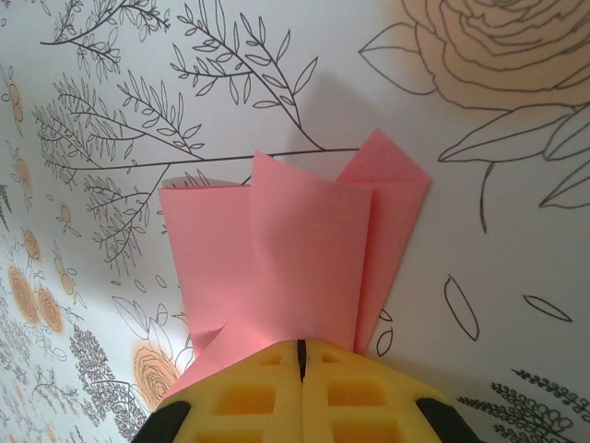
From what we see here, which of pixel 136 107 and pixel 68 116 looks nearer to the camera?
pixel 136 107

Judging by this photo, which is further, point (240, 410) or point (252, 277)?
point (252, 277)

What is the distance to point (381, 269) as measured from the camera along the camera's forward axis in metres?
0.08

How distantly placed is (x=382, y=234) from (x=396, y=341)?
24 millimetres

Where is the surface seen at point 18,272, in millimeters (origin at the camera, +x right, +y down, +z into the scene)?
(-175, 32, 224)

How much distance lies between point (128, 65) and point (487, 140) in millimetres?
102

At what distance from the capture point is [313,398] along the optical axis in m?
0.06

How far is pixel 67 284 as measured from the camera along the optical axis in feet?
0.59

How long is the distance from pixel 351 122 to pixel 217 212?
0.05m

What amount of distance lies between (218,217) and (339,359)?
49 millimetres

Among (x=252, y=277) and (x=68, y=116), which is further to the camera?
(x=68, y=116)

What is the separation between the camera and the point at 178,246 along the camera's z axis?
114 millimetres

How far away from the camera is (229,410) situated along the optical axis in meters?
0.07

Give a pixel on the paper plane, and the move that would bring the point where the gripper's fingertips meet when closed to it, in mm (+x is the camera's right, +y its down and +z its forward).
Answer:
(304, 240), offset (0, -31, -9)

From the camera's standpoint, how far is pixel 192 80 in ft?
0.31

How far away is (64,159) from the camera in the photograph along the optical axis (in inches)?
5.82

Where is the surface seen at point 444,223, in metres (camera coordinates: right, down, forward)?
(0.027, 0.000, 0.066)

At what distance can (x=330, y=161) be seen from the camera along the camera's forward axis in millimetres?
77
